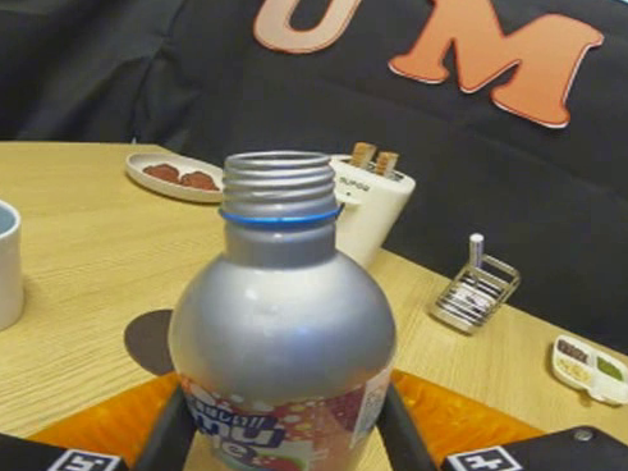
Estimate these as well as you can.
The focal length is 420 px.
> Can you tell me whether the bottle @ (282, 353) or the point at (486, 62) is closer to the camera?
The bottle @ (282, 353) is closer to the camera.
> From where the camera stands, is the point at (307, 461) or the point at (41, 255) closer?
The point at (307, 461) is nearer.
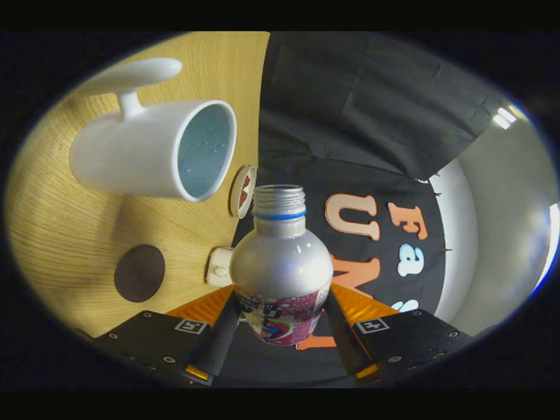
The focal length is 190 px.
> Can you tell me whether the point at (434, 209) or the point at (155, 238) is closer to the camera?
The point at (155, 238) is closer to the camera.
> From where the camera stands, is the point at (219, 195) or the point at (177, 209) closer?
The point at (177, 209) is nearer.
